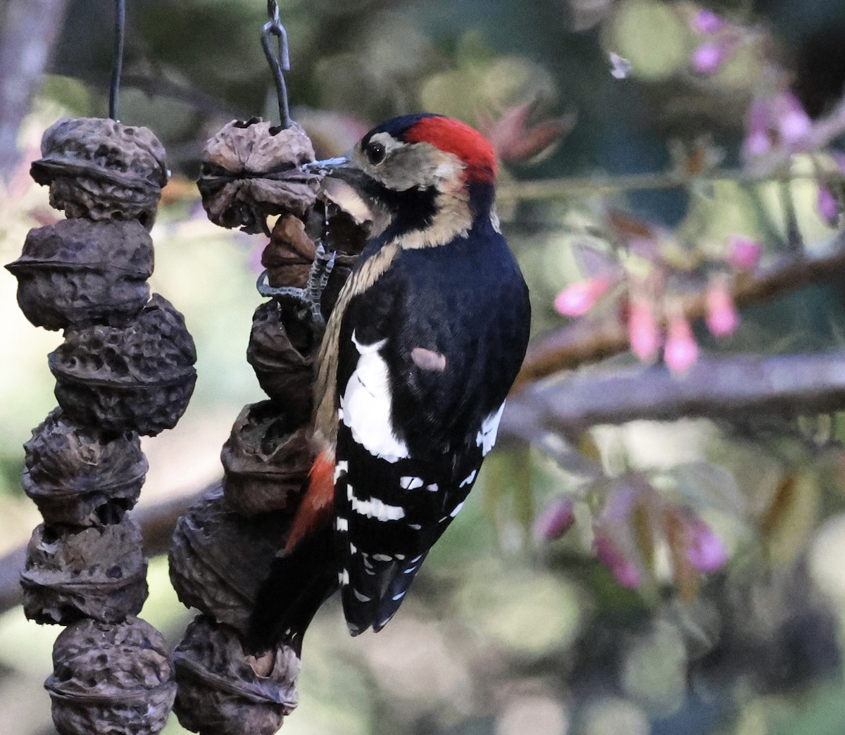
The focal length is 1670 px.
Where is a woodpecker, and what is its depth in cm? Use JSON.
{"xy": [413, 359], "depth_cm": 44.4}
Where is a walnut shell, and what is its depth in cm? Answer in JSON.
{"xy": [223, 557], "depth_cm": 43.2}
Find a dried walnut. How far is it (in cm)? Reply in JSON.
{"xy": [127, 372], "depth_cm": 40.8}
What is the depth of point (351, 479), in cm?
44.4
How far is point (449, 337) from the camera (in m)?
0.45
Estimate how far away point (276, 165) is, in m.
0.42
